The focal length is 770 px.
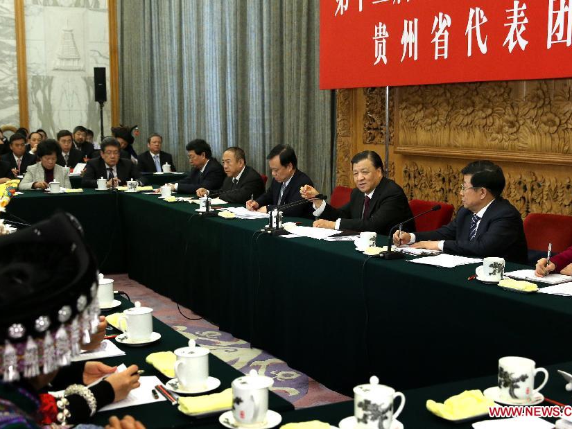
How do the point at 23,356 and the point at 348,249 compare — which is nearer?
the point at 23,356

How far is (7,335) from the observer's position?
1230mm

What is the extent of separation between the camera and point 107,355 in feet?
7.08

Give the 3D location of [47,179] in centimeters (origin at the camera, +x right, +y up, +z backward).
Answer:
(-216, 32, -700)

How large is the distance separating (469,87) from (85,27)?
8.08 meters

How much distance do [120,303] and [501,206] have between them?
75.7 inches

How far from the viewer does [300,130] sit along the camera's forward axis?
7.24m

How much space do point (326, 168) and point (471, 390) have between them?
531cm

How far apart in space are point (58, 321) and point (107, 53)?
11.5 metres

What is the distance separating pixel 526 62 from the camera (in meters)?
4.65

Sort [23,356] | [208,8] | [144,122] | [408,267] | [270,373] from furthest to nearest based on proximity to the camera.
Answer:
[144,122]
[208,8]
[270,373]
[408,267]
[23,356]

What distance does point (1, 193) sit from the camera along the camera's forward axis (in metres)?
2.93

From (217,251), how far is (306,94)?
286cm

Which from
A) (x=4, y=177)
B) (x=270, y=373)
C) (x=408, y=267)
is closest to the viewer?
(x=408, y=267)

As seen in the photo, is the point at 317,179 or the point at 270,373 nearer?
the point at 270,373

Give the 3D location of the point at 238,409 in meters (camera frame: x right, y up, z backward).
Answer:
(-0.10, -0.40, -1.58)

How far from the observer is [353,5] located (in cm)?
610

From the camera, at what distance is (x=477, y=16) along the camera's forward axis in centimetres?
499

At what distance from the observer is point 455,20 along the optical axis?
5169 millimetres

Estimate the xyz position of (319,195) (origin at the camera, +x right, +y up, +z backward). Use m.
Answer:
(0.20, 0.11, -4.57)

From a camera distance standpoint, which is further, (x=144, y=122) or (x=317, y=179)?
(x=144, y=122)

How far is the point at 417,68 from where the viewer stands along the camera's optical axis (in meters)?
5.52

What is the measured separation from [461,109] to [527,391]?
13.6 feet
